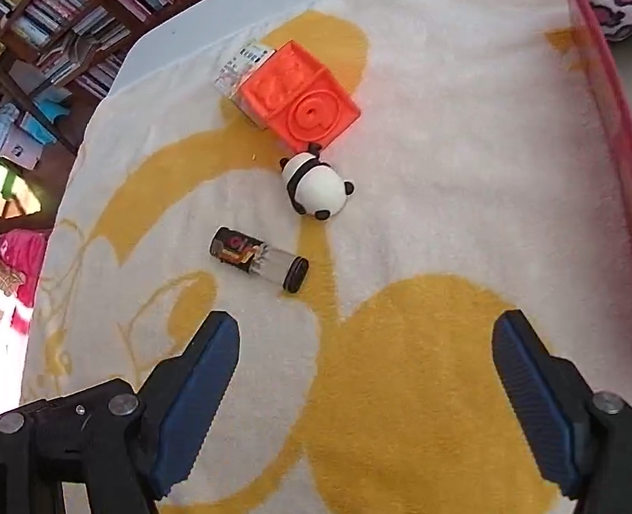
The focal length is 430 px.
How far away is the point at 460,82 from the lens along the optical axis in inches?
9.52

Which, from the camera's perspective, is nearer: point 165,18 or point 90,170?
point 90,170

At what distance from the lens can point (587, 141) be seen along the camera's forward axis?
187mm

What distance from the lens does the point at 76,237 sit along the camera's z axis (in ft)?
1.444

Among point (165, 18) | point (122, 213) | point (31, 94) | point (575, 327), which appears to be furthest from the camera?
point (31, 94)

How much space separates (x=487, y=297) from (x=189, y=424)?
0.514 feet

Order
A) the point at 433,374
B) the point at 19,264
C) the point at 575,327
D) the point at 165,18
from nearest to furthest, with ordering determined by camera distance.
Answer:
the point at 575,327, the point at 433,374, the point at 19,264, the point at 165,18

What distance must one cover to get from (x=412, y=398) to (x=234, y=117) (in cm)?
27.2

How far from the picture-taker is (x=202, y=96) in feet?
1.293

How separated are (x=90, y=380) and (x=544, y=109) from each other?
0.418m

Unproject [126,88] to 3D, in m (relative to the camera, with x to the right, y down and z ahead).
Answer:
(-0.266, -0.219, 0.508)

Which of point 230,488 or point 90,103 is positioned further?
point 90,103

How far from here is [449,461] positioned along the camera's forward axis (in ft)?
0.582

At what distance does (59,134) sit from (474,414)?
2.549 meters

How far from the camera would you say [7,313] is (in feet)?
3.749

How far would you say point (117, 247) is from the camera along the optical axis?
382 millimetres

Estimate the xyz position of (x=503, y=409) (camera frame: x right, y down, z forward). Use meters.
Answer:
(0.084, 0.072, 0.173)

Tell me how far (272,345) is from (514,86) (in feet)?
0.705

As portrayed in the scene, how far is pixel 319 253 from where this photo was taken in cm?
25.6

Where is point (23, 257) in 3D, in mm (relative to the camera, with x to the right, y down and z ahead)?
(-1005, 35, 1206)

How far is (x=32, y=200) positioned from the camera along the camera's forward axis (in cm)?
255.6

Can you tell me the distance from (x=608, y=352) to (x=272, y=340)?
0.604ft

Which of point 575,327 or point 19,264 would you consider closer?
point 575,327
